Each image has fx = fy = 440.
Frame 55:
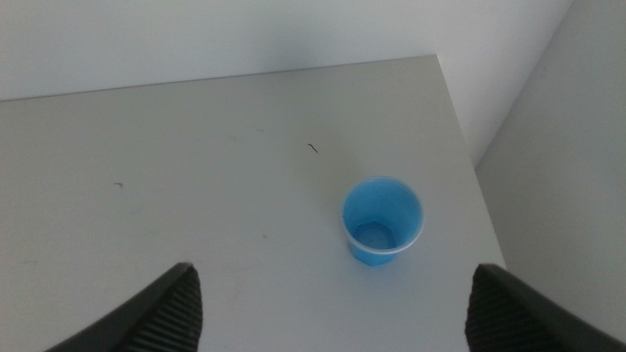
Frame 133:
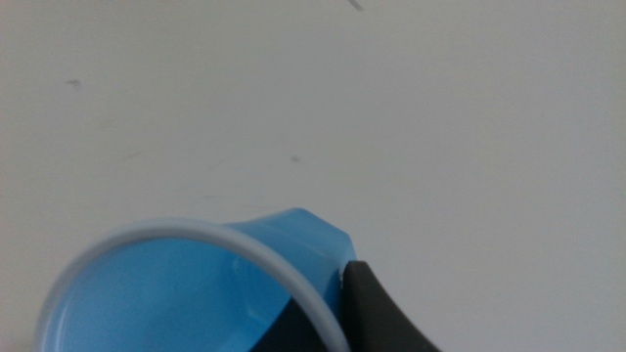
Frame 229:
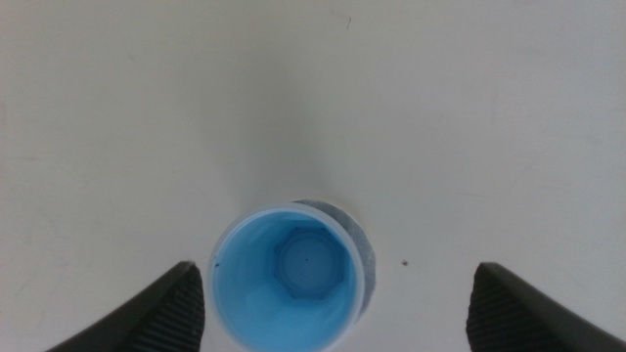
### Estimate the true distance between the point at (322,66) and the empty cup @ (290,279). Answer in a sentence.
I get 14 centimetres.

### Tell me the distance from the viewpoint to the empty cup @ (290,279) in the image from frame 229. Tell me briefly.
Depth: 28 centimetres.

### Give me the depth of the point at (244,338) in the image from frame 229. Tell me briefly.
Depth: 22 centimetres.

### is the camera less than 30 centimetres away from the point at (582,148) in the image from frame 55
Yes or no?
No.

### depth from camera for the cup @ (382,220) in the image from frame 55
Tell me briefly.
About 44 centimetres.

